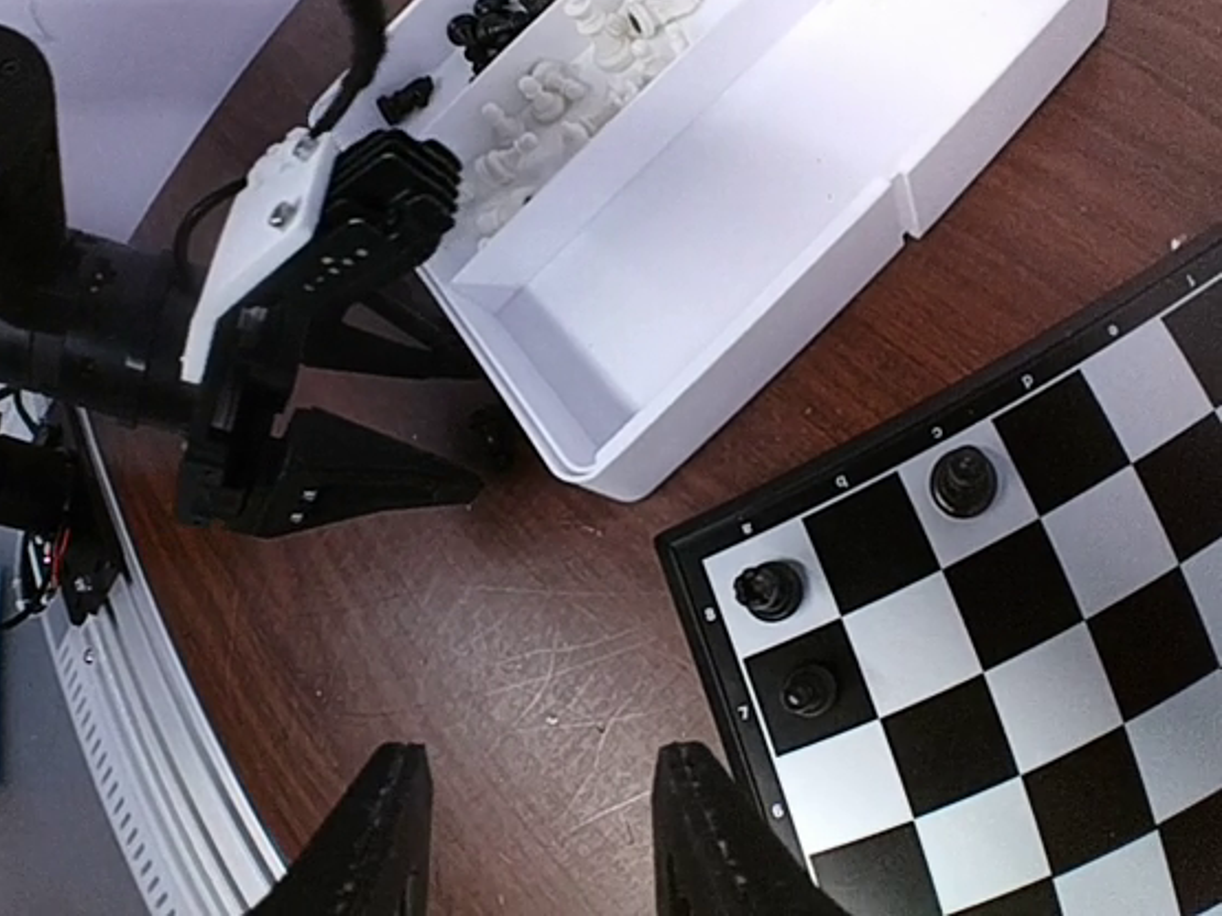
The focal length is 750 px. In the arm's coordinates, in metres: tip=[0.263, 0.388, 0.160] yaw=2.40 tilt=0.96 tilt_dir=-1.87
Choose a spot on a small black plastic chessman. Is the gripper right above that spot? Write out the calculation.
Small black plastic chessman: pixel (809, 694)
Going straight down, the gripper lands at: (771, 726)
Error right in the image ~ 0.012 m
Error up in the image ~ 0.009 m
Image right, in the arm's axes = (cos(yaw), sin(yaw)) = (cos(2.40), sin(2.40)) = (-0.737, 0.675)
Image up, in the arm's axes = (-sin(yaw), cos(yaw)) = (-0.675, -0.737)
Move = error right * image right + error up * image up = 0.012 * (-0.737, 0.675) + 0.009 * (-0.675, -0.737) = (-0.015, 0.001) m
Target = tip + move = (0.263, 0.388) + (-0.015, 0.001) = (0.248, 0.389) m
Distance to move = sqrt((-0.015)**2 + 0.001**2) = 0.015 m
Lined up (within 0.02 m)? 0.015 < 0.02, so yes
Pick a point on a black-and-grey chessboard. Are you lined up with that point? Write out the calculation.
Black-and-grey chessboard: pixel (1005, 751)
Going straight down, the gripper lands at: (771, 726)
Error right in the image ~ 0.066 m
Error up in the image ~ -0.016 m
Image right, in the arm's axes = (cos(yaw), sin(yaw)) = (cos(2.40), sin(2.40)) = (-0.737, 0.675)
Image up, in the arm's axes = (-sin(yaw), cos(yaw)) = (-0.675, -0.737)
Move = error right * image right + error up * image up = 0.066 * (-0.737, 0.675) + (-0.016) * (-0.675, -0.737) = (-0.038, 0.056) m
Target = tip + move = (0.263, 0.388) + (-0.038, 0.056) = (0.225, 0.444) m
Distance to move = sqrt((-0.038)**2 + 0.056**2) = 0.068 m
Lined up (within 0.02 m)? 0.068 >= 0.02, so no
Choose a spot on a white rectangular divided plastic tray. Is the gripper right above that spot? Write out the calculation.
White rectangular divided plastic tray: pixel (897, 12)
Going straight down, the gripper lands at: (771, 726)
Error right in the image ~ 0.093 m
Error up in the image ~ 0.249 m
Image right, in the arm's axes = (cos(yaw), sin(yaw)) = (cos(2.40), sin(2.40)) = (-0.737, 0.675)
Image up, in the arm's axes = (-sin(yaw), cos(yaw)) = (-0.675, -0.737)
Move = error right * image right + error up * image up = 0.093 * (-0.737, 0.675) + 0.249 * (-0.675, -0.737) = (-0.237, -0.121) m
Target = tip + move = (0.263, 0.388) + (-0.237, -0.121) = (0.026, 0.267) m
Distance to move = sqrt((-0.237)**2 + (-0.121)**2) = 0.266 m
Lined up (within 0.02 m)? 0.266 >= 0.02, so no
